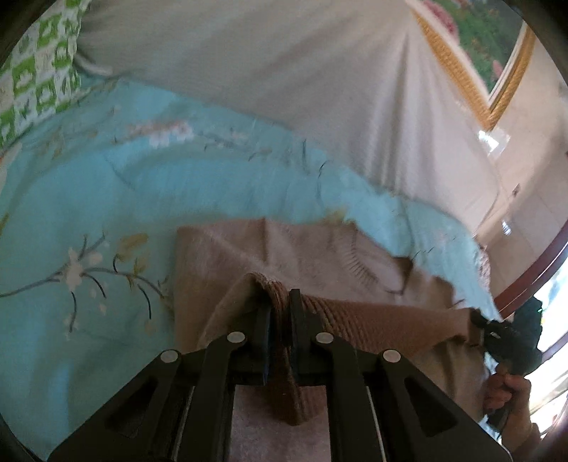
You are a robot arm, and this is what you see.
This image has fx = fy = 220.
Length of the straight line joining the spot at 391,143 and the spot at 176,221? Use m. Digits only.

0.37

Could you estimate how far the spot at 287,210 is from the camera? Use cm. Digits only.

21

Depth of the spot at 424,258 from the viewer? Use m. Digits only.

0.34

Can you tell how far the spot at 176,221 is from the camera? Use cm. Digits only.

16

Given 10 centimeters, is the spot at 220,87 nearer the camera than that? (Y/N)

N

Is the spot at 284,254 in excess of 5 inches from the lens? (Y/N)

Y

